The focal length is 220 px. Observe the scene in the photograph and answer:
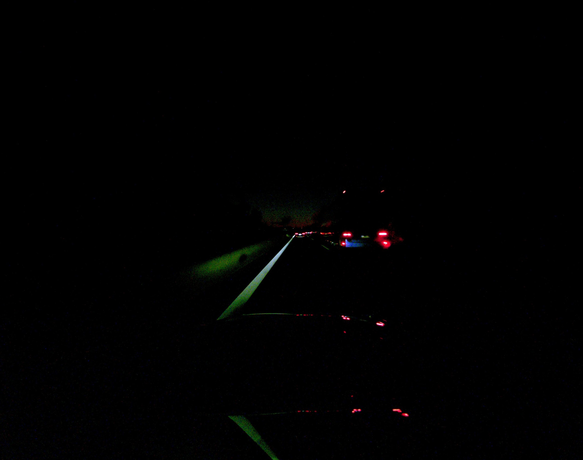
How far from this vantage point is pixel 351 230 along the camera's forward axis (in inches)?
468

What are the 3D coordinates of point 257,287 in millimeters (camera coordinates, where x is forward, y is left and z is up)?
(5766, 999, -1529)

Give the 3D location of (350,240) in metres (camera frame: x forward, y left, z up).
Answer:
(11.86, -2.97, -0.62)

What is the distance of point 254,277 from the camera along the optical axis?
22.7 feet

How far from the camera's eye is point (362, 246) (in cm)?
1188

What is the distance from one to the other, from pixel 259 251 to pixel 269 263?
3.97 metres

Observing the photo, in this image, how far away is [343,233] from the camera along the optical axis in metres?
13.2

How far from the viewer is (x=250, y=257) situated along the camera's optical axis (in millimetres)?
11019

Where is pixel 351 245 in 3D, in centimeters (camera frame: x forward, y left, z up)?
(1192, -304, -91)

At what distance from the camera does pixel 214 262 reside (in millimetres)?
6732

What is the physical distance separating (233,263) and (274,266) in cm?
166

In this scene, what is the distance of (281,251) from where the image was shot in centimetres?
1527

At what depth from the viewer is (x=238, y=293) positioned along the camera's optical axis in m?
5.10

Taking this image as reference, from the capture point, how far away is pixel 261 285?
5.93 m
